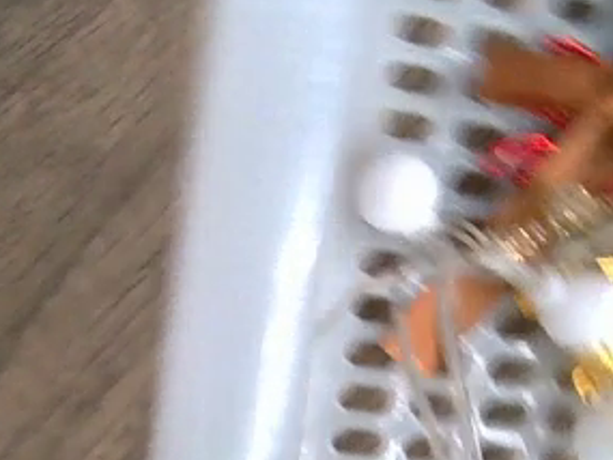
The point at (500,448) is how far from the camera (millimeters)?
186
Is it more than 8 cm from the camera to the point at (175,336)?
Yes
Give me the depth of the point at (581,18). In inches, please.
7.4
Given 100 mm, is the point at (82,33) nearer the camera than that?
No
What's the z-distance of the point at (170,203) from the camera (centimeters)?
17.5
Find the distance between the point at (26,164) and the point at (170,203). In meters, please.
0.030
